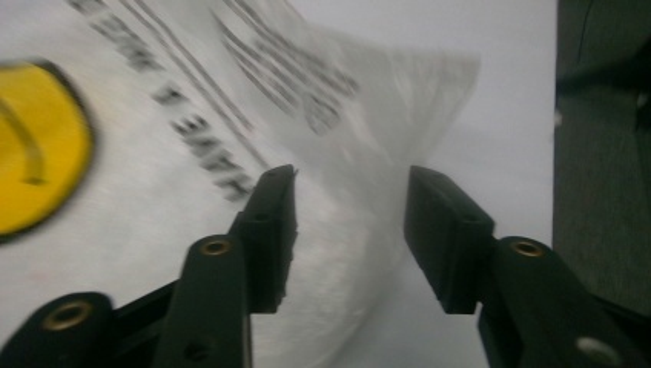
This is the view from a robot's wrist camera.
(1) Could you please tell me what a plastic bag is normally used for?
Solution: A plastic bag is normally used for holding and carrying things.
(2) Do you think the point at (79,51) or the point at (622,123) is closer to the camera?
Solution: the point at (79,51)
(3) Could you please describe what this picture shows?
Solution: A black two-fingered gripper is held open over a white plastic bag with printed text and part of a yellow round design, lying on a white surface.
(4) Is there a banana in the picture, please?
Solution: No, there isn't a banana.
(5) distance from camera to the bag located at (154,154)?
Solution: about 0.165 meters
